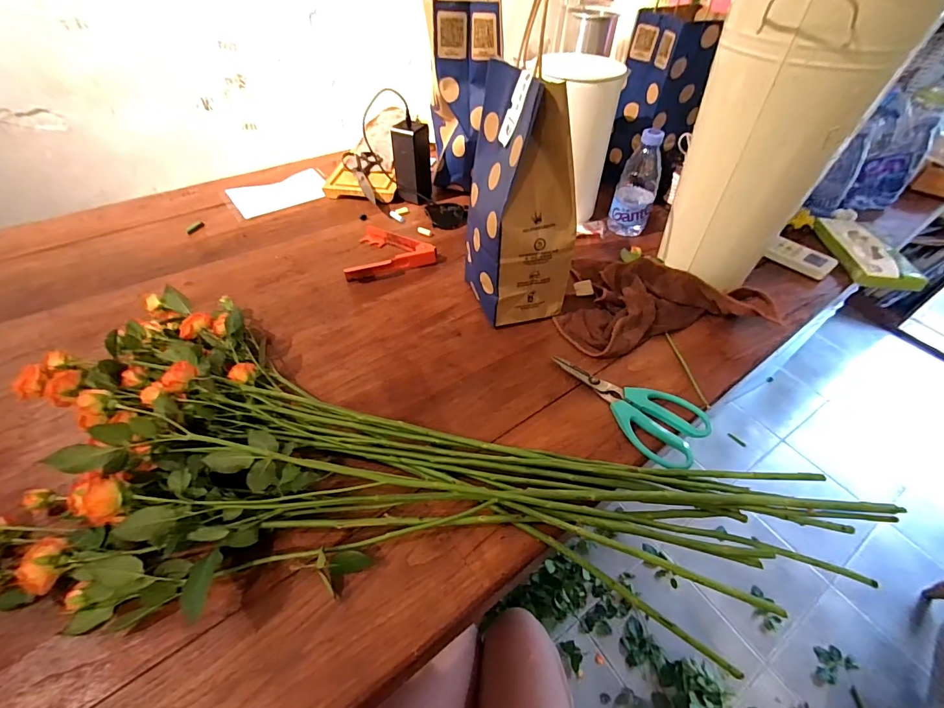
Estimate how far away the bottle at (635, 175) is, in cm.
67.4
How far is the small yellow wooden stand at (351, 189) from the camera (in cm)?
79.2
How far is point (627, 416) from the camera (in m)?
0.452
